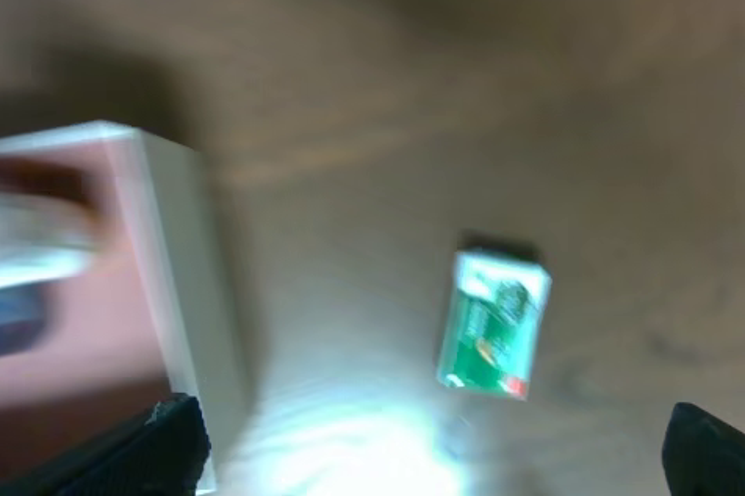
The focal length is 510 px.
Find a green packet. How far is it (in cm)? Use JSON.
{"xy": [500, 282], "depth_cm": 32.7}
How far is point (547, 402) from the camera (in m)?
0.364
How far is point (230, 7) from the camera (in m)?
0.327
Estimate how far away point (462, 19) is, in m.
0.339
